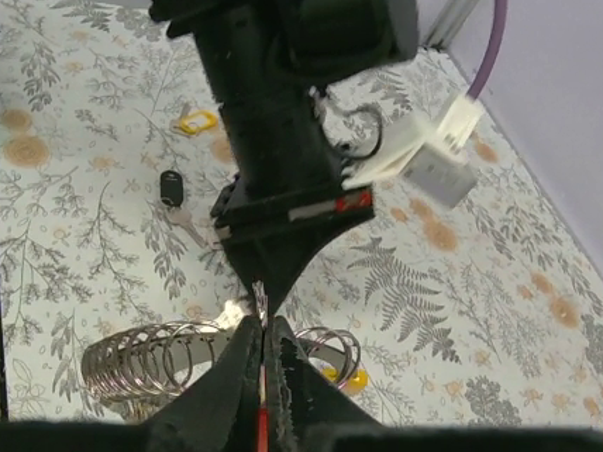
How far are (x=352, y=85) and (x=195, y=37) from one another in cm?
50.6

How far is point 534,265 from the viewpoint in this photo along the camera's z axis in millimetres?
690

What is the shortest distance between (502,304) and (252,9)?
46.3 cm

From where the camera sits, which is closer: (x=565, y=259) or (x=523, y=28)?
(x=565, y=259)

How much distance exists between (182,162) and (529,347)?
1.362ft

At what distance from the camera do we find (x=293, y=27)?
0.901 ft

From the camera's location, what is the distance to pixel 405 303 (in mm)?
563

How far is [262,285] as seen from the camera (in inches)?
14.94

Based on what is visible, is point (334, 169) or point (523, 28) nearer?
point (334, 169)

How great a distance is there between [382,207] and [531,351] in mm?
223

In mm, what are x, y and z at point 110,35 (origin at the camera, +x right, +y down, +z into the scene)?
(-222, -221, 639)

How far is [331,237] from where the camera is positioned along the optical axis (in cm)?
35.1

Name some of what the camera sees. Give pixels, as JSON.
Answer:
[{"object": "coil", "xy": [162, 358]}]

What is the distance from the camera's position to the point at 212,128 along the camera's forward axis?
60.8 cm

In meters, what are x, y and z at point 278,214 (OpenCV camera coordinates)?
(-0.014, -0.007, 0.334)

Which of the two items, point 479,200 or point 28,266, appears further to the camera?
point 479,200

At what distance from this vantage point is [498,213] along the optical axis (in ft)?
2.39

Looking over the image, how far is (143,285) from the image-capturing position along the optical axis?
1.494 feet
